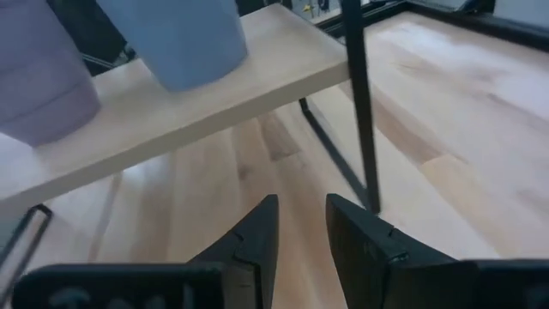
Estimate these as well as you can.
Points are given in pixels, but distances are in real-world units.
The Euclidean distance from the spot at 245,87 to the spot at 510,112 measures 284 mm.
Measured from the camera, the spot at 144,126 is 177 mm away.
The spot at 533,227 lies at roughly 199 mm from the camera.
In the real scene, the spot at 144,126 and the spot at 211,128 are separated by 47 mm, point to point.
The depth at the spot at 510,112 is 284 mm.
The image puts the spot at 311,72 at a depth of 161 mm.
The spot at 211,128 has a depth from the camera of 166 mm.
